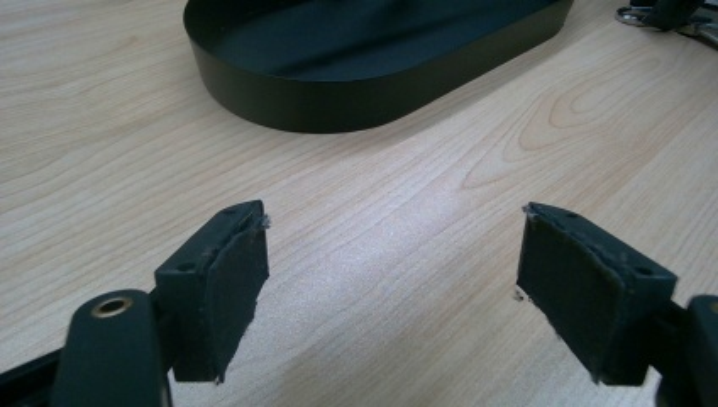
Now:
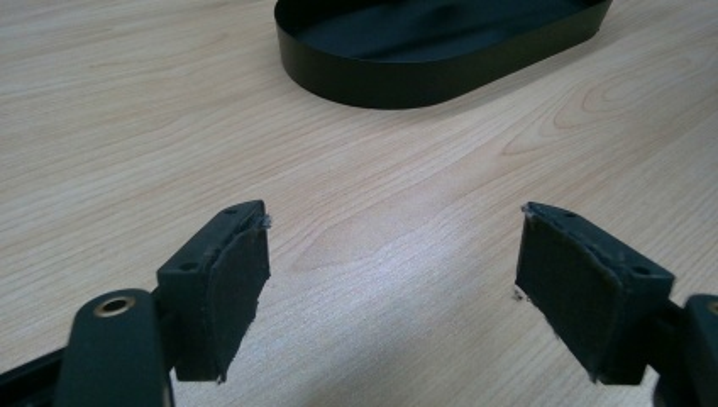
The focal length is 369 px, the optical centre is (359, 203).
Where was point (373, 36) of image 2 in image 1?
[313, 37]
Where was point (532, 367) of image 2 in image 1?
out of view
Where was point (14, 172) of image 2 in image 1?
out of view
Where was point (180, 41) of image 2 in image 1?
[75, 48]
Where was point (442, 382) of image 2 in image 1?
out of view
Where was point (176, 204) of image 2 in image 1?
[46, 284]
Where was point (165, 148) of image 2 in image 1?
[39, 200]
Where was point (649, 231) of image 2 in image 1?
hidden
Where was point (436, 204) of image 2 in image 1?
[383, 263]
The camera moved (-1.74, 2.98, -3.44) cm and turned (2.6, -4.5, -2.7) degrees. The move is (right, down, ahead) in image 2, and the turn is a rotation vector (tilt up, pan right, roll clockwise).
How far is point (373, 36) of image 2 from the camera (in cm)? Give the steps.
In image 1: (313, 37)
Lens distortion: small
Corrected for the turn = (313, 37) rotated by (-2.6, 4.5, 2.7) degrees = (350, 56)
Parallax in x = 350 − 373 = -23 px
Pixels from centre = 350 − 359 = -9 px
Depth = (focal length × move right − pixels from centre × move ahead) / parallax = (369 × (-1.74) − (-9) × (-3.44)) / (-23) = (-642.06 − 30.96) / (-23) = -673.02 / (-23) = 29.3 cm
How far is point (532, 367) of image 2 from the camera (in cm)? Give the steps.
In image 1: out of view, so can't triangulate
Depth by eye ≈ 12.6 cm
